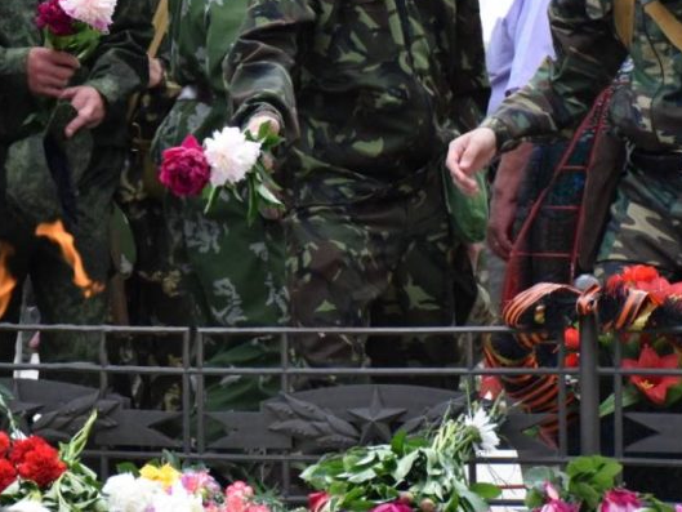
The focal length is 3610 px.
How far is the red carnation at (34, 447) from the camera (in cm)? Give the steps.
Opposite edges: (10, 456), (55, 448)
True span ≈ 9.7 cm
Apparent span = √((55 - 10)² + (456 - 448)²) = 46 px
Depth = focal length × true span / apparent span = 3610 × 9.7 / 46 = 761.2 cm
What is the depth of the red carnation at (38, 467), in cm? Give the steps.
Opposite edges: (50, 444), (23, 480)
True span ≈ 9.4 cm
Apparent span = √((50 - 23)² + (480 - 444)²) = 45 px
Depth = focal length × true span / apparent span = 3610 × 9.4 / 45 = 754.1 cm
